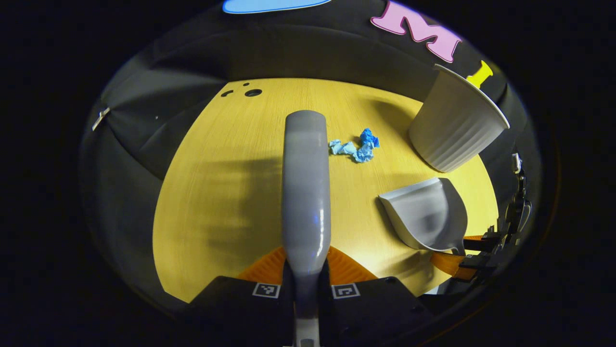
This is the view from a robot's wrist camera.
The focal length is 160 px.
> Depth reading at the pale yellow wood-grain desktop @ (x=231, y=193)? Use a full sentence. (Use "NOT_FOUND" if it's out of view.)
From the lens, the pale yellow wood-grain desktop @ (x=231, y=193) is about 22.9 cm away.
